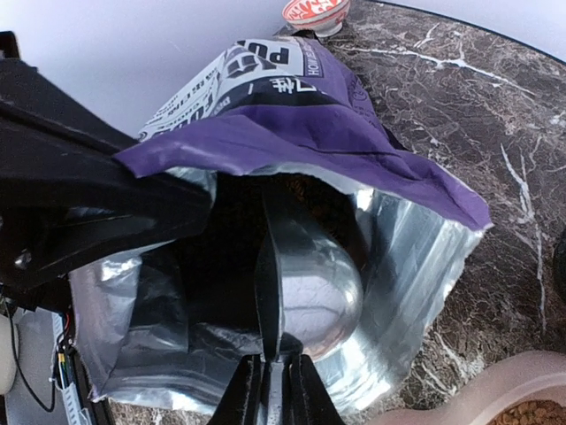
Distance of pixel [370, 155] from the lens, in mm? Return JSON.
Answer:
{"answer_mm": 99}
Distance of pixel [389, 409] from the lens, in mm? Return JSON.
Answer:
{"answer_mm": 182}
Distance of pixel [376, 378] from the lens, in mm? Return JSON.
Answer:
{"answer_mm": 115}
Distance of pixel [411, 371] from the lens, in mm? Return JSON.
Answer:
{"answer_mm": 189}
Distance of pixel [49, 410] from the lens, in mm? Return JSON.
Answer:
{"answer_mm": 353}
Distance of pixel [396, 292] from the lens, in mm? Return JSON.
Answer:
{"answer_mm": 106}
